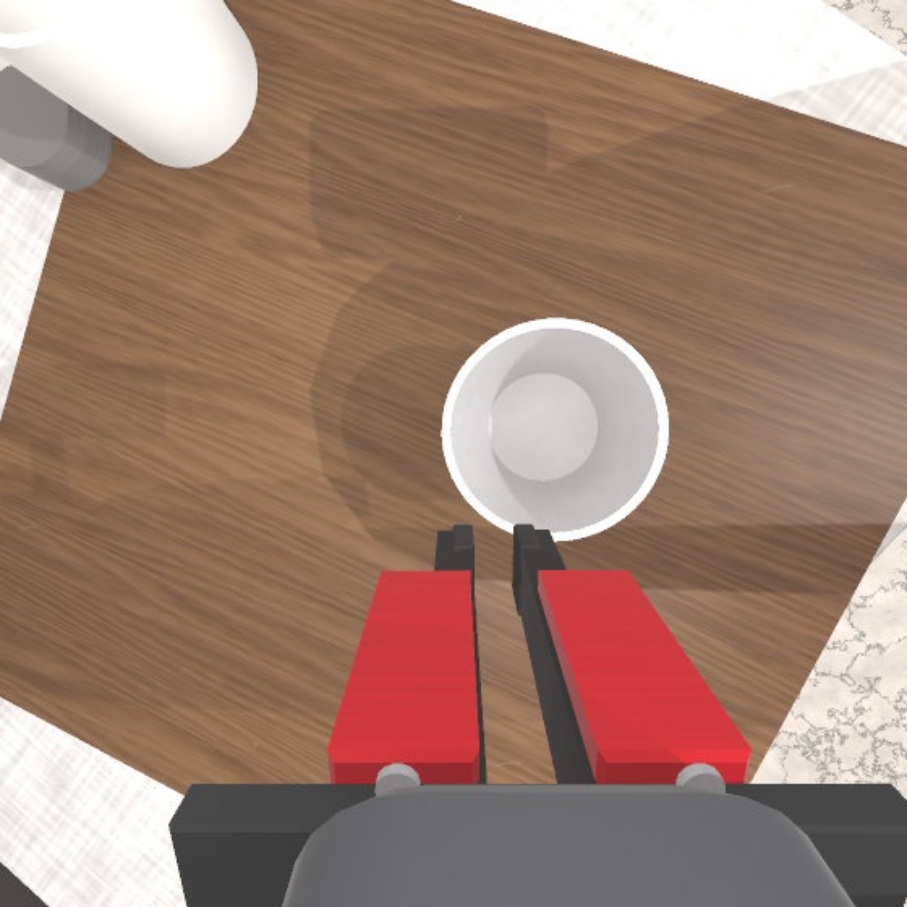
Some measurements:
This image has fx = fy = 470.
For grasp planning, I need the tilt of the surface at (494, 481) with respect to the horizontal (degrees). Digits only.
82
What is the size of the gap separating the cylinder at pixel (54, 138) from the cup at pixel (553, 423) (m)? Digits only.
0.231
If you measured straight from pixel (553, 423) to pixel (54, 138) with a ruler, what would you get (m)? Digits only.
0.275
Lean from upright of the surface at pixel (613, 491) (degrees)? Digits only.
5
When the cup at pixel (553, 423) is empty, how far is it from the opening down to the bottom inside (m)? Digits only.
0.068
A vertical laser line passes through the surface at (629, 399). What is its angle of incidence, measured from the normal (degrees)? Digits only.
84
